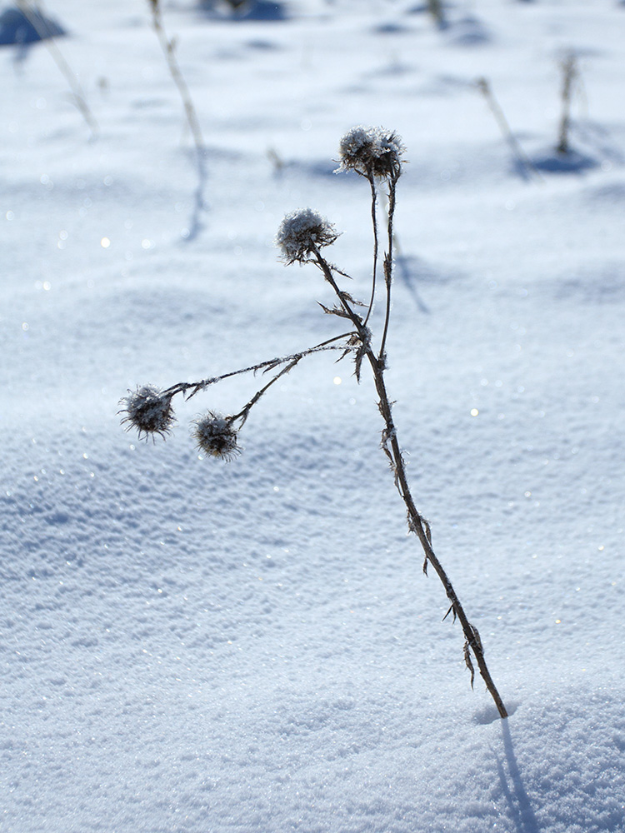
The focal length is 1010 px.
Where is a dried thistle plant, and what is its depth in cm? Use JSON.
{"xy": [352, 343], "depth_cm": 48.7}
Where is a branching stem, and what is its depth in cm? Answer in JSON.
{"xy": [402, 479], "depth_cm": 49.5}
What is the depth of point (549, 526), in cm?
69.7
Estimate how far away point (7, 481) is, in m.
0.68
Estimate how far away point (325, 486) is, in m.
0.73
